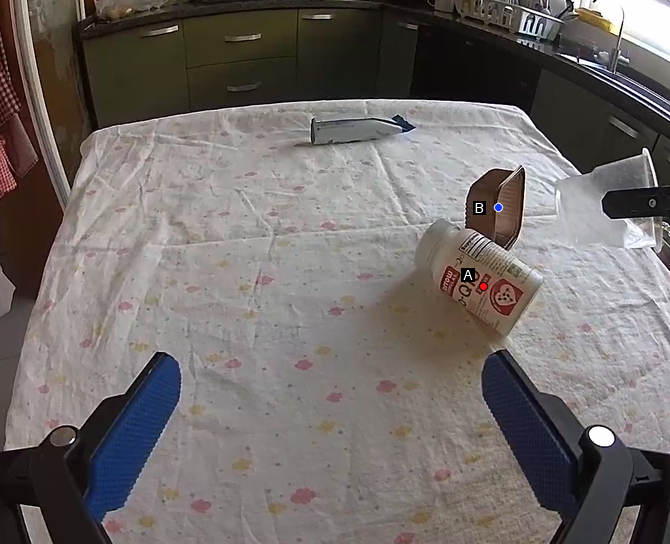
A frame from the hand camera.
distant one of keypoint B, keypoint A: Keypoint B.
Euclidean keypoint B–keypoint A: 7.8 centimeters.
